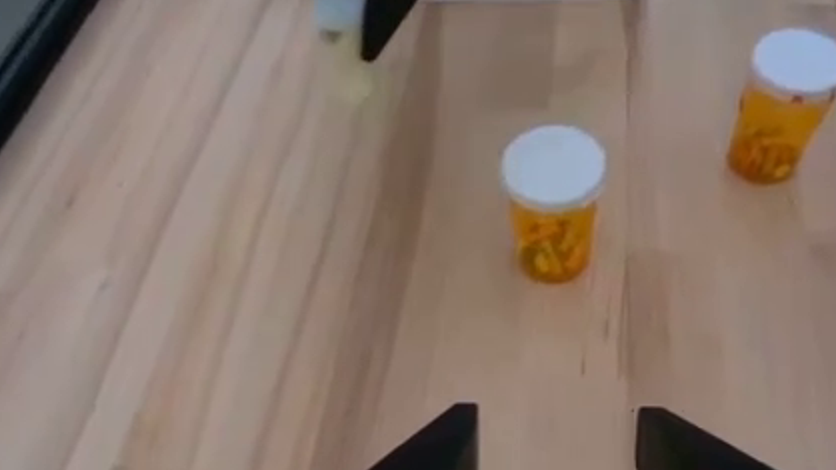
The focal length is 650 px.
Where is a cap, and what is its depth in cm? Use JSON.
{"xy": [801, 63], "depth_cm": 30.5}
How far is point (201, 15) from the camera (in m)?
0.464
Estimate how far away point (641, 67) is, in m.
0.409
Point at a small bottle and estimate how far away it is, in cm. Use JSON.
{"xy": [553, 161], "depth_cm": 28.4}
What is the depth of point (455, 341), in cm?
31.7
